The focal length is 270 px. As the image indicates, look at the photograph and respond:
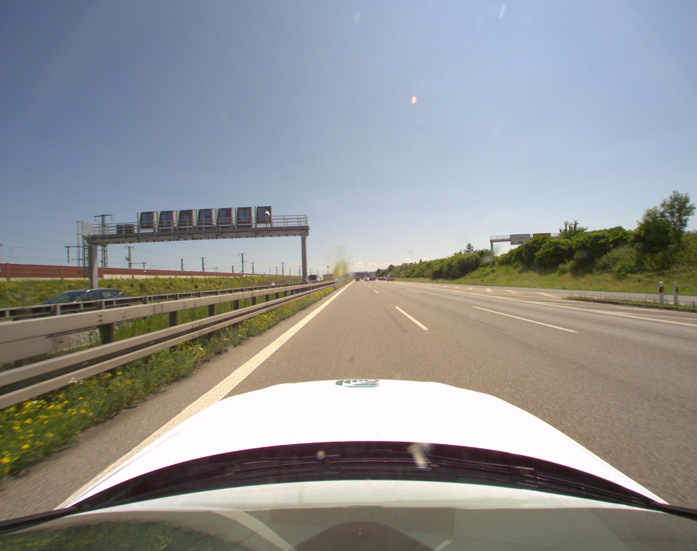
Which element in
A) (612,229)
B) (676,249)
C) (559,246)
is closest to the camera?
(676,249)

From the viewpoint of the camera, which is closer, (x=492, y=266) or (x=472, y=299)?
(x=472, y=299)

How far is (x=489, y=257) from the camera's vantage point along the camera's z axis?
2295 inches

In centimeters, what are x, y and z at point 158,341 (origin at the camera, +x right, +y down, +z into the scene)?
(-297, 103, 428)

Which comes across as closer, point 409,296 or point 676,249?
point 409,296

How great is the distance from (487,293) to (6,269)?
4777cm

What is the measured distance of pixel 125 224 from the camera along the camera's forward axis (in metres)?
26.4

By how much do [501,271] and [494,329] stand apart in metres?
46.9

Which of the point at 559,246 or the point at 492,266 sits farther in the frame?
the point at 492,266

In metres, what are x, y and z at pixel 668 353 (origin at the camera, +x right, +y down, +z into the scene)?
(5.82, 1.41, 4.80)

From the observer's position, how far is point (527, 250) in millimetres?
43094

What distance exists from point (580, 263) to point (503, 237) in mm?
39959

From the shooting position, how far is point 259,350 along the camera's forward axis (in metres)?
5.64

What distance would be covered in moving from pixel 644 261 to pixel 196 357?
37.0m

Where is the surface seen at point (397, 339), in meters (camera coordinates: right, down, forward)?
(1.18, 1.49, 6.39)

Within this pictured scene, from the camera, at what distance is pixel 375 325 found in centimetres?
826

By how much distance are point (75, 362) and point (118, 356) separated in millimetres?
514

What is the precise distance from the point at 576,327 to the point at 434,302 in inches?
306

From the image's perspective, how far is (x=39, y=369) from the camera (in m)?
2.68

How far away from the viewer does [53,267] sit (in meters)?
33.3

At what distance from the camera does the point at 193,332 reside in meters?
5.12

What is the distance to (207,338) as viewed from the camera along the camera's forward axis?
5945mm

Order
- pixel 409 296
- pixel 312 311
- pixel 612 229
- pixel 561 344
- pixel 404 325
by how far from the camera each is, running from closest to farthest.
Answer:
pixel 561 344 < pixel 404 325 < pixel 312 311 < pixel 409 296 < pixel 612 229
